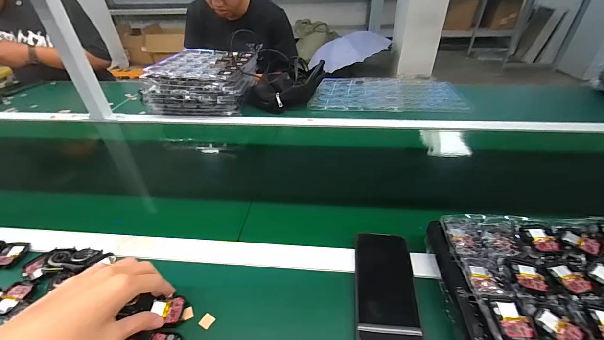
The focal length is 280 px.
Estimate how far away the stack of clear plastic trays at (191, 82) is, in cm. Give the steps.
Edges: (139, 78), (254, 82)
Actual size ≈ 37.2 cm
Size in pixels = √((254 - 139)² + (82 - 78)²) = 115 px
Distance = focal length · actual size / size in pixels = 280 · 37.2 / 115 = 90.6 cm
